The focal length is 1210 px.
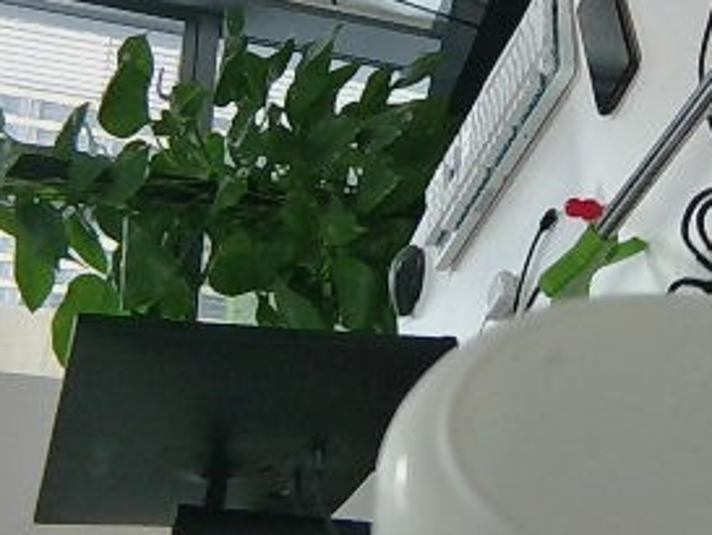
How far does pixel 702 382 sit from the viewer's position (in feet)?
0.394

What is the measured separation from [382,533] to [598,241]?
0.849 metres

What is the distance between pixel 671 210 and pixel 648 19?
209 millimetres

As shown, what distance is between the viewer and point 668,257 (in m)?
0.956

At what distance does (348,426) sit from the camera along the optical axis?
116.1cm

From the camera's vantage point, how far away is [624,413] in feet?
0.385

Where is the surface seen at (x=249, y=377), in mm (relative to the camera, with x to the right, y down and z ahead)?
(-89, 92, 1070)

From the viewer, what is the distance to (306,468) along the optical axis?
122.7 cm

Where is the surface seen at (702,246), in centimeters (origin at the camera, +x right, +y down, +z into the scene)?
(25.8, -1.4, 88.4)

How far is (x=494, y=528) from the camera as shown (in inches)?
4.17

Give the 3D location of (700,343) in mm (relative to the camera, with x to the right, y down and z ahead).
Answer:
(36, 8, 126)

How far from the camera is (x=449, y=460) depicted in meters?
0.114

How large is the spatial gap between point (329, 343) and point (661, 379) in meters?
0.917

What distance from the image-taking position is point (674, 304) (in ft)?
0.433

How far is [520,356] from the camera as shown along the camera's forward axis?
0.414ft
